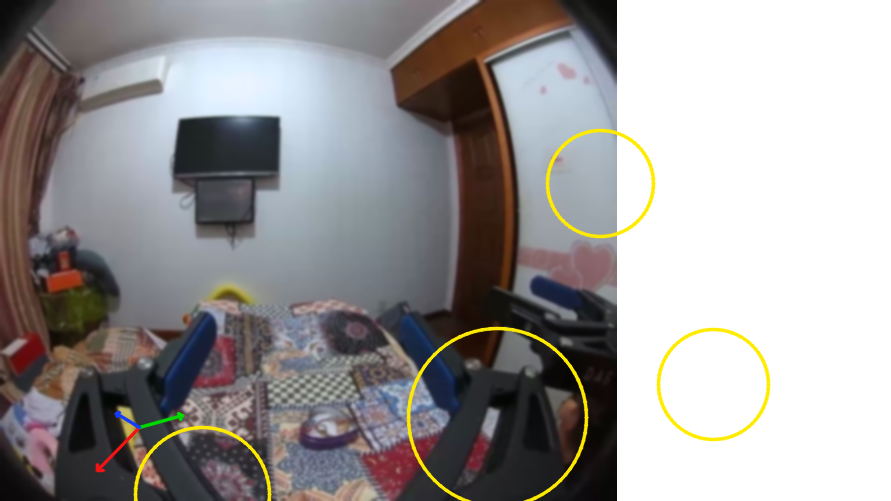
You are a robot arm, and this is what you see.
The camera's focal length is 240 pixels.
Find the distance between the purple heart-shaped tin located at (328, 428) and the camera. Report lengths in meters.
0.33 m
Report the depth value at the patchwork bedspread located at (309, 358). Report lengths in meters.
0.68 m
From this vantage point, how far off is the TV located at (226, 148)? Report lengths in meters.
1.41 m
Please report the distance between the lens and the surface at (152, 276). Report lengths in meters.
1.42 m
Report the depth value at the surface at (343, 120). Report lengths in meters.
1.68 m
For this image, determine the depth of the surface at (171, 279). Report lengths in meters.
1.47 m
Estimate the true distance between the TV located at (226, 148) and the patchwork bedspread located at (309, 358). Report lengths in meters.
1.37 m
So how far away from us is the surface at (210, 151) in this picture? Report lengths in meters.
1.39 m
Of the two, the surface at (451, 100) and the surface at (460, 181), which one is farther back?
The surface at (460, 181)
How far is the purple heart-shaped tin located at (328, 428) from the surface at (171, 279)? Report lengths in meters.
1.53 m
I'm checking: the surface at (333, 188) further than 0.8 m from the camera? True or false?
True
